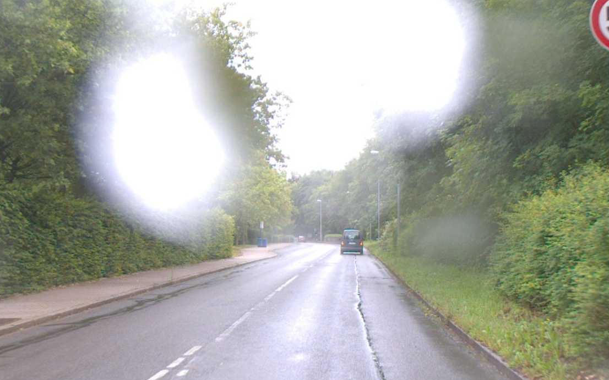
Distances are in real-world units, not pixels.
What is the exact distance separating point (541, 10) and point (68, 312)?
39.1 feet

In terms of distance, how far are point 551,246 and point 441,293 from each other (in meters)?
6.12

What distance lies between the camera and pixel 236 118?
39648mm

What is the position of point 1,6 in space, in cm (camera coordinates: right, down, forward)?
(-579, -335, 1741)

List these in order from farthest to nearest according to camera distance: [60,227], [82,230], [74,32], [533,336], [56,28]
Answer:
1. [82,230]
2. [60,227]
3. [74,32]
4. [56,28]
5. [533,336]

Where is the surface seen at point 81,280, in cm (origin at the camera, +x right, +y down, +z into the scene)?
(-628, 245, 2529)

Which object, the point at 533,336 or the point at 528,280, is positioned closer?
the point at 533,336

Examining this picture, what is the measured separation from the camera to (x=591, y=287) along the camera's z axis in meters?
8.26

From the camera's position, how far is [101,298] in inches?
808

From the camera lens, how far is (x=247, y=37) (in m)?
42.8

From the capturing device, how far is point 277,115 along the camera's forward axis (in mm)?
41586

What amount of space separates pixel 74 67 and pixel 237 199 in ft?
190

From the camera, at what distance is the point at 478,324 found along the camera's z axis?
41.5 feet

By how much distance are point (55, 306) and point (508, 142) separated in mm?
9985

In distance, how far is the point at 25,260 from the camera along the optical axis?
20876 mm

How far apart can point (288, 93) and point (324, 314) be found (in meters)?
26.6

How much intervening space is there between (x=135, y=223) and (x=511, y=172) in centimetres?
1518

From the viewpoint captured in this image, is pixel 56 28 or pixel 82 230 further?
pixel 82 230

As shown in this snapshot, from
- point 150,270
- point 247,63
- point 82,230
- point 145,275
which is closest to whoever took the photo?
point 82,230

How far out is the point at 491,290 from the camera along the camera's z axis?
15.7 meters

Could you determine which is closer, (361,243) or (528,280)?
(528,280)

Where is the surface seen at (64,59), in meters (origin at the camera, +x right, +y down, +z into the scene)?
(-5.02, -2.62, 18.98)

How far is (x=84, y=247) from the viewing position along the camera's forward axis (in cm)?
2553
